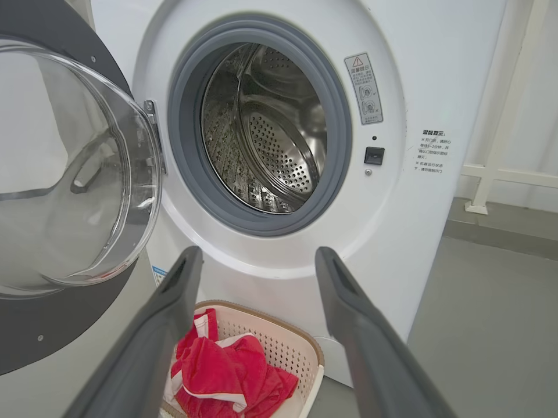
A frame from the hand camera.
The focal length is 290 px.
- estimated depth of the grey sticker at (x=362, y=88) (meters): 0.372
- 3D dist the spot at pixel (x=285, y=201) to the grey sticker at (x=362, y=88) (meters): 0.515
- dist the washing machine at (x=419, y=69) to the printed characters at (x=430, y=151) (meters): 0.088
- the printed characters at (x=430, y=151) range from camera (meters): 0.347
